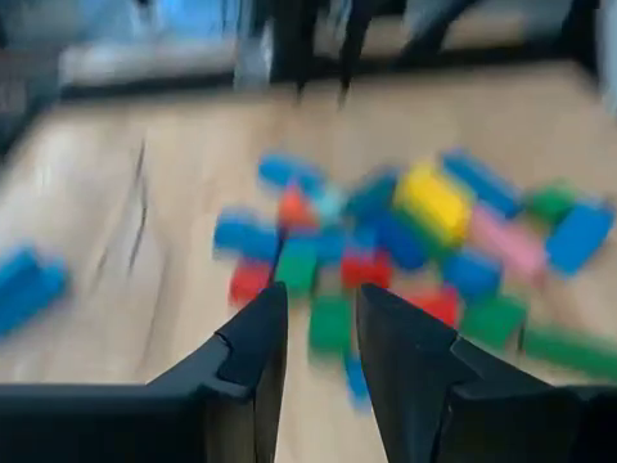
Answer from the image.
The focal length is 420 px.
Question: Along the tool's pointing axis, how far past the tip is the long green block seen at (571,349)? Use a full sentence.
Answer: The forward distance from the fingertips along the gripper's pointing direction to the long green block seen at (571,349) is 0.132 meters.

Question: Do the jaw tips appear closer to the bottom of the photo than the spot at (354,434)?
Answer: Nope.

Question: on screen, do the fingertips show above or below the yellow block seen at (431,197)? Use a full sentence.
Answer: The fingertips appear below the yellow block seen at (431,197) in the picture.

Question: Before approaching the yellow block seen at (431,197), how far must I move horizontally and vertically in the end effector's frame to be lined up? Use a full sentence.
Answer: Move the gripper 0.124 meters to the right and 0.040 meters down.

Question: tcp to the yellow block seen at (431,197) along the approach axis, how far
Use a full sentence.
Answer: The remaining forward travel before the fingers are even with the yellow block seen at (431,197) is 0.270 meters.

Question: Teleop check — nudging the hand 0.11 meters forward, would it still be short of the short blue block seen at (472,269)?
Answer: yep

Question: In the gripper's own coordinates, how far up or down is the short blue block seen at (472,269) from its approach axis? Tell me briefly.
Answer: The gripper should go 0.075 meters down.

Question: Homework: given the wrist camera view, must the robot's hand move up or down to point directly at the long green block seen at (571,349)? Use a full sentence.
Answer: In the camera picture, the jaws need to travel toward the long green block seen at (571,349) by going down.

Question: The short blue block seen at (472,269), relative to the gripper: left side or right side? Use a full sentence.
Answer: Horizontally, the short blue block seen at (472,269) is offset from the gripper to the right.

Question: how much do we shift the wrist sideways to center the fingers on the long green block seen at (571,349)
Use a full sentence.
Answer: The lateral offset of the long green block seen at (571,349) from the gripper fingertips is 0.178 meters to the right.

